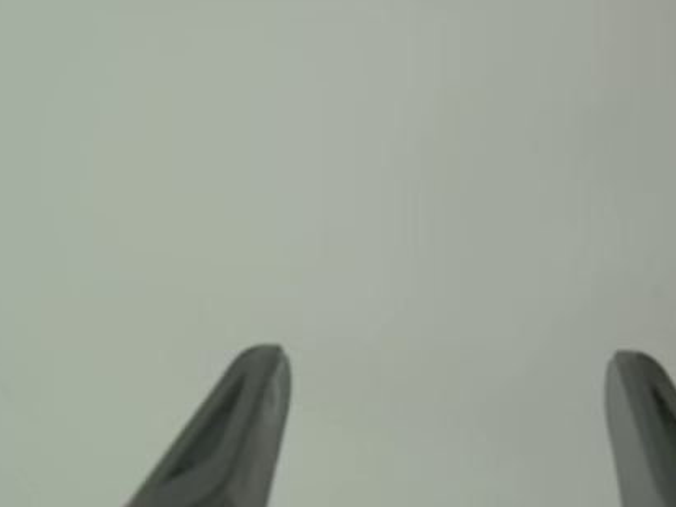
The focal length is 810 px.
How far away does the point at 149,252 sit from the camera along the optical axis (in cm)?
69.6

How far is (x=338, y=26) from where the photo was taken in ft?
2.02

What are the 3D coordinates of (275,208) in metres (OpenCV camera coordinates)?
(-0.050, -0.036, 0.677)

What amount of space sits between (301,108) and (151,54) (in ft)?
0.38

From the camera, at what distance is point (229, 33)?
0.62 m

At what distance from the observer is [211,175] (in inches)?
26.22

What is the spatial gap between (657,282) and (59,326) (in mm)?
532

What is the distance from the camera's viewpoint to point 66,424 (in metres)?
0.77

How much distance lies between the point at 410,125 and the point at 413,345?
0.678 feet

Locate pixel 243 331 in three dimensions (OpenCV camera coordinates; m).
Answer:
(-0.084, 0.070, 0.725)

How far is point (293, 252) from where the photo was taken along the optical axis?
694mm

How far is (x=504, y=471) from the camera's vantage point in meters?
0.80

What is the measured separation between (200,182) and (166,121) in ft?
0.17

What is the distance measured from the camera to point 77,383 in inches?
29.63

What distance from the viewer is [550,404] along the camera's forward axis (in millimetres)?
760

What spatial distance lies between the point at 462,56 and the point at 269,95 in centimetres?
15.1

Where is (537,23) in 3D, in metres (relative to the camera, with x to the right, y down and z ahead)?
(0.152, -0.176, 0.608)

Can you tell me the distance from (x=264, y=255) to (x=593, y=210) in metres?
0.28
